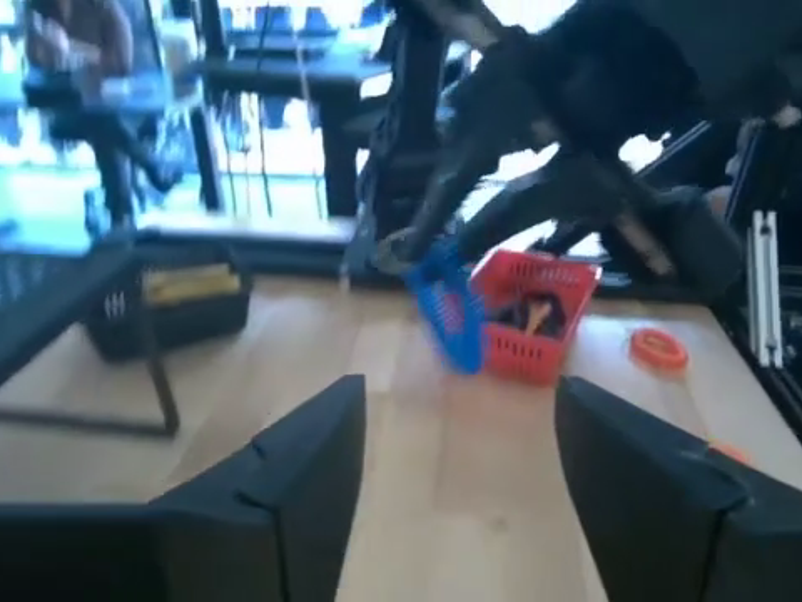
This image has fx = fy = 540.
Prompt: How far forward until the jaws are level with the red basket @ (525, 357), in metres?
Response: Around 0.320 m.

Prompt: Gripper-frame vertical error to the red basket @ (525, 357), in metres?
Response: Down: 0.141 m.

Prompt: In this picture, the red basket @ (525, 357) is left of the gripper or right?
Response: Right.

